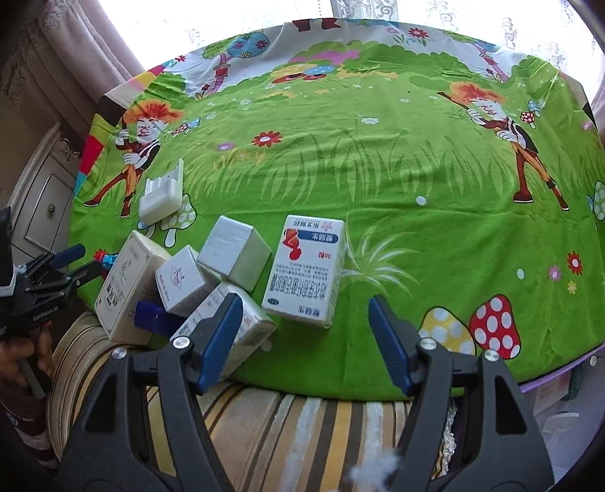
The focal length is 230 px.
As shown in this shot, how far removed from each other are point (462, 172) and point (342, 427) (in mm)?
246

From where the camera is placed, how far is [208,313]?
0.459 ft

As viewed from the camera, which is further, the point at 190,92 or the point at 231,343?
the point at 190,92

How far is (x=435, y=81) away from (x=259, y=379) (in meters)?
0.455

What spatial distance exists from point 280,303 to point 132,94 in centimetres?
50.5

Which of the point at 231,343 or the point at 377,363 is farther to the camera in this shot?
the point at 377,363

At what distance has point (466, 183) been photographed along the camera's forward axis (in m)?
0.187

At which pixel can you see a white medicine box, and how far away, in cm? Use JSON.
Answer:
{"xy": [308, 268], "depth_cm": 14.1}

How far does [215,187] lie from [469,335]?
28.3 centimetres

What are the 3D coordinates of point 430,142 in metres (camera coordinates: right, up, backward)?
(0.137, 0.102, -0.217)

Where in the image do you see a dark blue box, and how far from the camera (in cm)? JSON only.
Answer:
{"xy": [151, 316], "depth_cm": 13.8}

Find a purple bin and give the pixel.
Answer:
(552, 386)

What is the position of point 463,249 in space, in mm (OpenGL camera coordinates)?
(130, -12, -161)

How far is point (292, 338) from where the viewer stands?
6.33 inches

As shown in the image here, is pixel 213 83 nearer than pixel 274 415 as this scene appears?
No

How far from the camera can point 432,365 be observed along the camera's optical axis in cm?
6.0

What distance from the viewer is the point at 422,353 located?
6.8cm

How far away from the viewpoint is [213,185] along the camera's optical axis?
0.806 feet

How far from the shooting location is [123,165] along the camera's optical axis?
0.999 feet

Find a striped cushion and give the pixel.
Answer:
[265,435]

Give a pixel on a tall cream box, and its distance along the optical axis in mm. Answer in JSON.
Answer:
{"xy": [129, 280], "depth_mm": 152}

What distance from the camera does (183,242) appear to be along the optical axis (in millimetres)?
218
